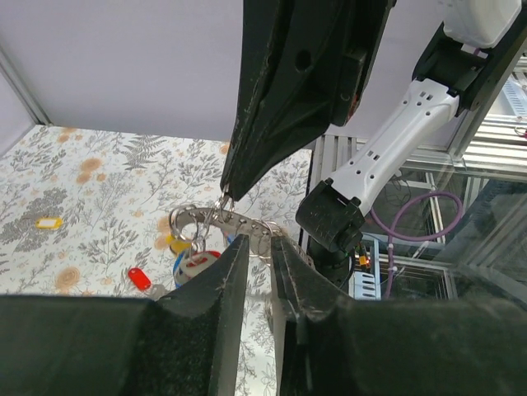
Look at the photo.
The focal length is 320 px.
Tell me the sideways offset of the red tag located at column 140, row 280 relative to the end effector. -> left 19.7 centimeters
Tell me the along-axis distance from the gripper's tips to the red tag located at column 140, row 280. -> about 15.1 centimeters
